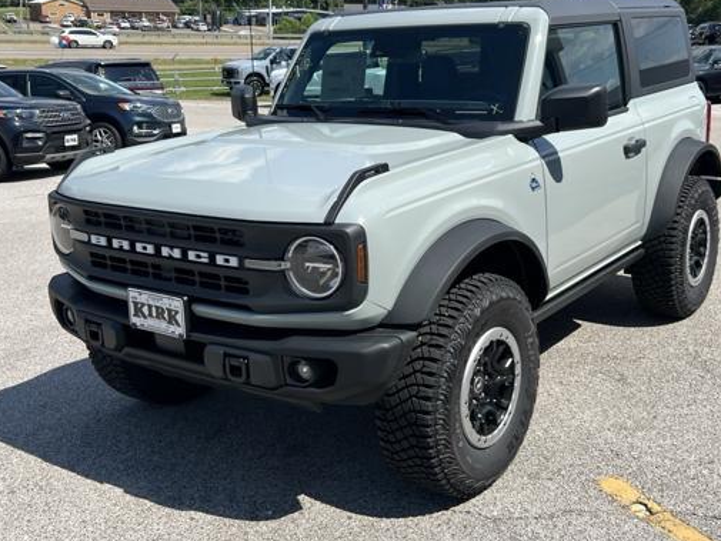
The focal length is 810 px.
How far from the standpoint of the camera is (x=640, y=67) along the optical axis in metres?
4.79

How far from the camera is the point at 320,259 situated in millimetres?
2799

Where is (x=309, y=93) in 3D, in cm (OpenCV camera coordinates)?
(-29, -99, 451)

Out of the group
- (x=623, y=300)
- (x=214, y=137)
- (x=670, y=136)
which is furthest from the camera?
(x=623, y=300)

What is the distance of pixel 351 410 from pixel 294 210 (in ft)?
5.59

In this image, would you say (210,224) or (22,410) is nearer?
(210,224)

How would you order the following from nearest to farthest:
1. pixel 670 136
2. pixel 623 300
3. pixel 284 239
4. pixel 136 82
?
pixel 284 239 → pixel 670 136 → pixel 623 300 → pixel 136 82

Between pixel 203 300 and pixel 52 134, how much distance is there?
970 centimetres

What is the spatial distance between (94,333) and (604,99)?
2.42m

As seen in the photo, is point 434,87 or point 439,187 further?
point 434,87

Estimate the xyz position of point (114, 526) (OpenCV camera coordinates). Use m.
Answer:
(-0.97, 1.01, 3.24)

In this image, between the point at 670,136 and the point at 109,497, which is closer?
the point at 109,497

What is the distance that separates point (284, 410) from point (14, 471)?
4.25ft

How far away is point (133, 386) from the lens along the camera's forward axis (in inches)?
163

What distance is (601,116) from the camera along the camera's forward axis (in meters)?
3.53

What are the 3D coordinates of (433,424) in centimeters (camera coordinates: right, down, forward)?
(27, 57, 299)

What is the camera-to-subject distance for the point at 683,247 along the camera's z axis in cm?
502

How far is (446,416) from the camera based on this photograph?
3.02 metres

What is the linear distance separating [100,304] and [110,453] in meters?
0.82

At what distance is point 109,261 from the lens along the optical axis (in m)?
3.39

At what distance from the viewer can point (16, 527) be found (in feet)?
10.6

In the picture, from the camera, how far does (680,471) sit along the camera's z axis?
11.4 ft

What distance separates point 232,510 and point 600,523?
146cm
